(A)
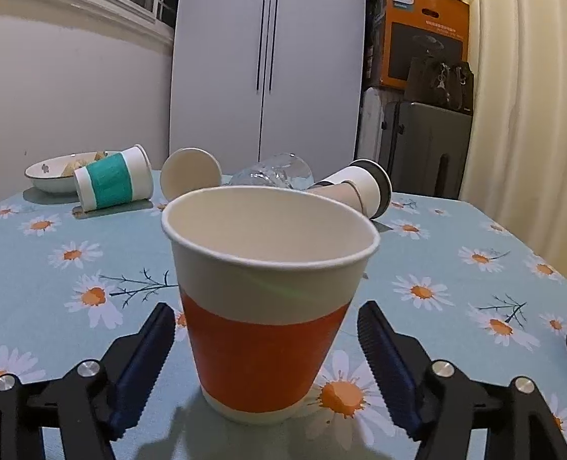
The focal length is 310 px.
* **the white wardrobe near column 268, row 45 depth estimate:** 1399 mm
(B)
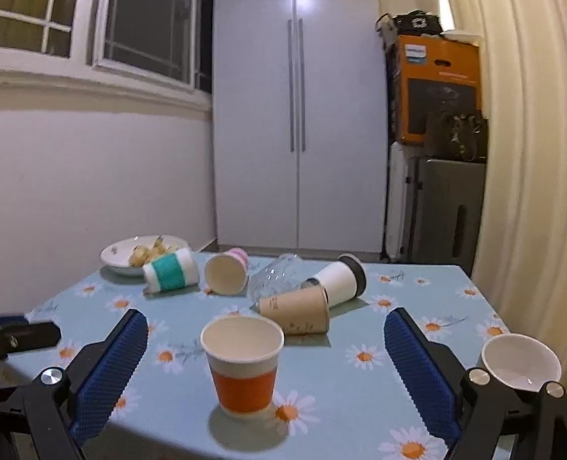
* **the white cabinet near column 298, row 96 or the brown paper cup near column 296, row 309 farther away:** the white cabinet
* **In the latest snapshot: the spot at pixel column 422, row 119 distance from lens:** 1310 mm
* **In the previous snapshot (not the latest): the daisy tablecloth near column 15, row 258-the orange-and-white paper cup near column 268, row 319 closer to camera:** the orange-and-white paper cup
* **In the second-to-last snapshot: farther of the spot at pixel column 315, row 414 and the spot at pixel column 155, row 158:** the spot at pixel column 155, row 158
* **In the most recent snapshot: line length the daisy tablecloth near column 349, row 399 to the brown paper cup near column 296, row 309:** 142 mm
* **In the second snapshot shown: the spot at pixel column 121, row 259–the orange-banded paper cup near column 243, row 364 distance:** 546 mm
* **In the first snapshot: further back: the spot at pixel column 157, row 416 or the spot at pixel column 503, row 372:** the spot at pixel column 503, row 372
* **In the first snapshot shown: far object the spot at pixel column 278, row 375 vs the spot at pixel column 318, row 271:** the spot at pixel column 278, row 375
